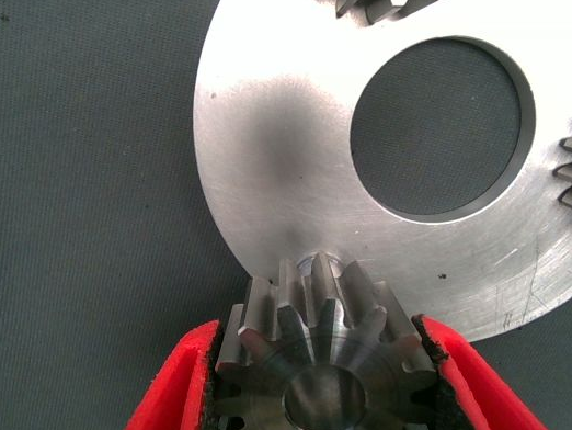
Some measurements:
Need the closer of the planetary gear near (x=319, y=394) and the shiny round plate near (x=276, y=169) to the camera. planetary gear
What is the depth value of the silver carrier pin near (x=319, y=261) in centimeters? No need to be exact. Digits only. 10
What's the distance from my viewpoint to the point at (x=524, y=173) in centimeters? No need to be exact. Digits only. 11
